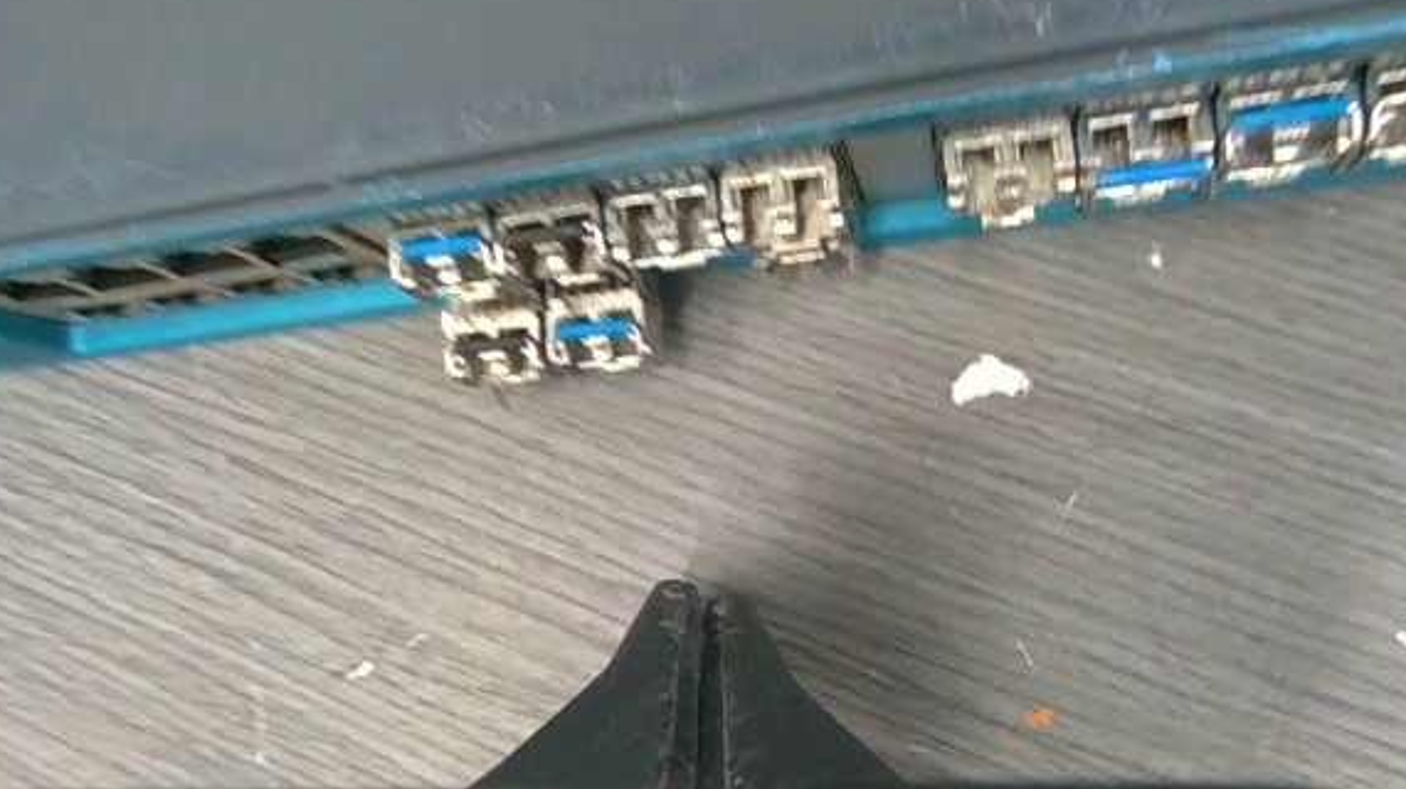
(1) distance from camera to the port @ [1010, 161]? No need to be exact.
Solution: 5 in
